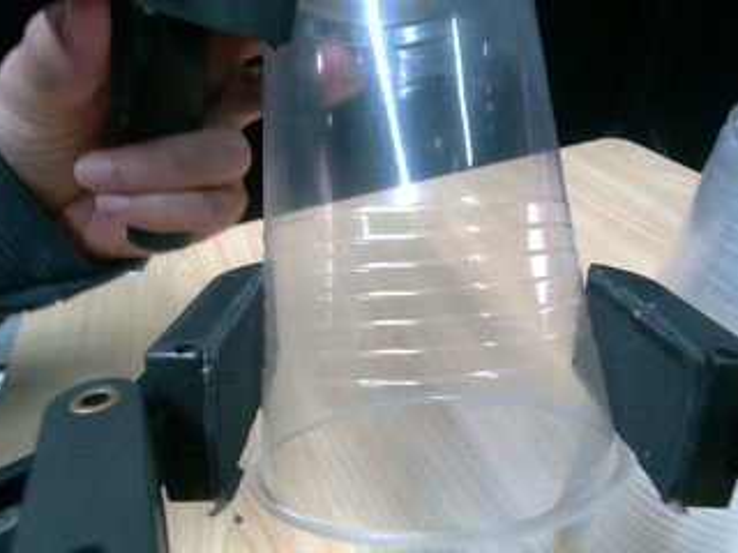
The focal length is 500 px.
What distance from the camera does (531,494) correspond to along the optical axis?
8.1 cm

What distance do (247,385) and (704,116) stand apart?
1.459 metres

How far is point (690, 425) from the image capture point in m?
0.069

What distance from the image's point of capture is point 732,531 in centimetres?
14.9

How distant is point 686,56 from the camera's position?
1185 mm

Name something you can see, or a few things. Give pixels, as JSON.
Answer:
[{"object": "upturned clear cup", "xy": [432, 346]}]

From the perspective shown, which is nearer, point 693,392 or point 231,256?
point 693,392

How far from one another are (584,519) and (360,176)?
0.606 ft

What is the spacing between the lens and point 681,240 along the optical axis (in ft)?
0.448

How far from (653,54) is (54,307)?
4.459 feet

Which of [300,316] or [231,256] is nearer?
[300,316]

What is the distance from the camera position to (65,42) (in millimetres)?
139

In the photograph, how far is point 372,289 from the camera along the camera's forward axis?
81 millimetres

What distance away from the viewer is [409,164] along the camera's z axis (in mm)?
79

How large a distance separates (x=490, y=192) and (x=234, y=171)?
0.121m

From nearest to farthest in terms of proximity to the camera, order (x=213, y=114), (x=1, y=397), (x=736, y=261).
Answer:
(x=736, y=261), (x=213, y=114), (x=1, y=397)

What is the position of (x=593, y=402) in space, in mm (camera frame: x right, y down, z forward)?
(39, 22, 85)

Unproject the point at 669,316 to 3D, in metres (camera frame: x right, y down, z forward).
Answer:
(0.047, 0.006, 0.078)
